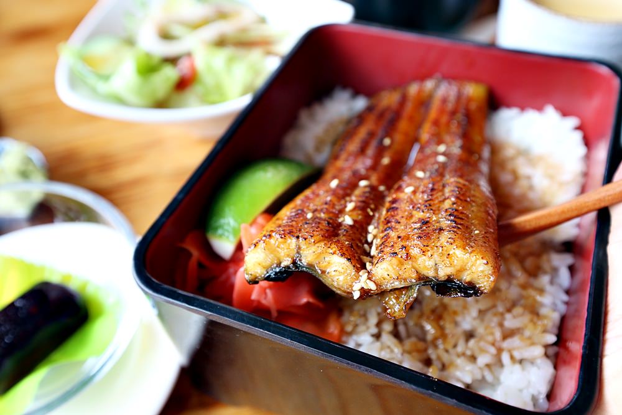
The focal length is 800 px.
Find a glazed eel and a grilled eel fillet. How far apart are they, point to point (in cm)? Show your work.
Glazed eel: at (345, 198), depth ≈ 32.9 cm
Grilled eel fillet: at (442, 208), depth ≈ 30.7 cm
Offset across the image ≈ 3.7 cm
Depth offset = 32.9 − 30.7 = 2.2 cm
Total distance = √(offset across the image² + depth offset²) = √(3.7² + 2.2²) = 4.3 cm
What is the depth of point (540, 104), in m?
0.403
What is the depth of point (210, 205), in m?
0.354
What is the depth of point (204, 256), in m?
0.345
